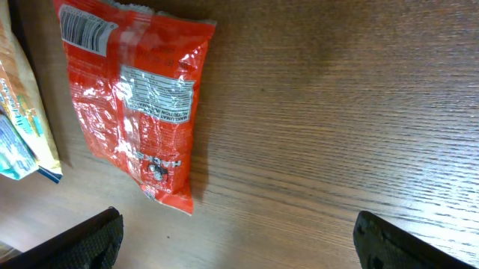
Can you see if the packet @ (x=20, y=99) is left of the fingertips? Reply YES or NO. YES.
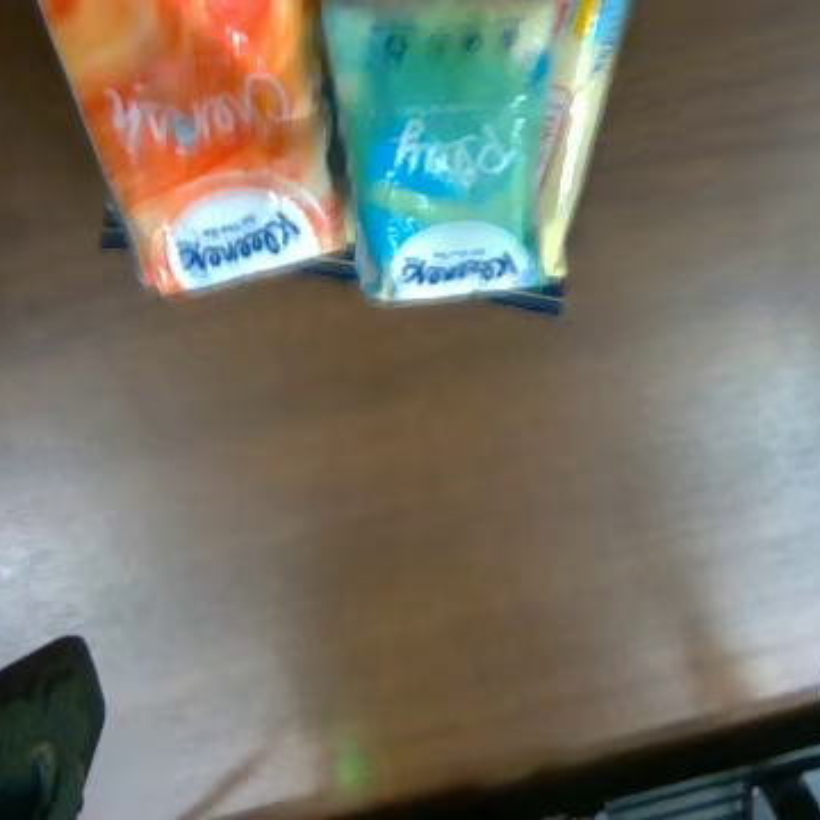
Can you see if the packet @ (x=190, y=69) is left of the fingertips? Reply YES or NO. YES.
